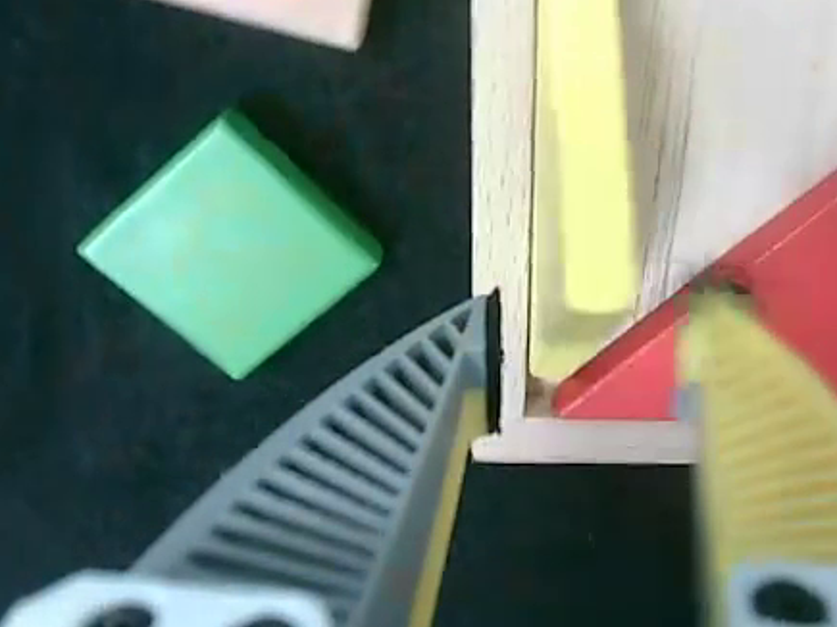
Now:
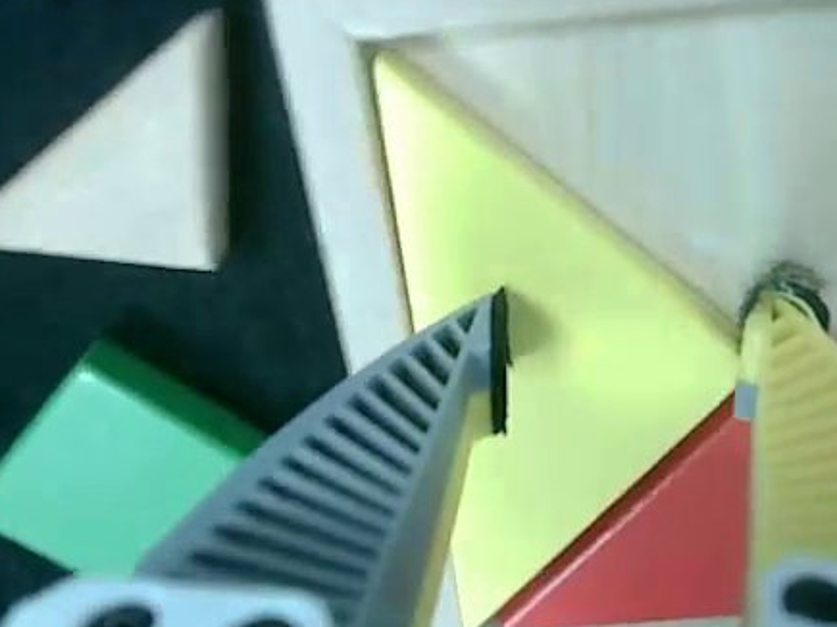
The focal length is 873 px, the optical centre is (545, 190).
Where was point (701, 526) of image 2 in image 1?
hidden
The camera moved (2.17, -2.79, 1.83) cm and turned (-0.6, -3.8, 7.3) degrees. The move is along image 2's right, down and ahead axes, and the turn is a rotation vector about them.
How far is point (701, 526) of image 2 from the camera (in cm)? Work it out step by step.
In image 1: hidden, so can't triangulate
Depth by eye ≈ 13.7 cm
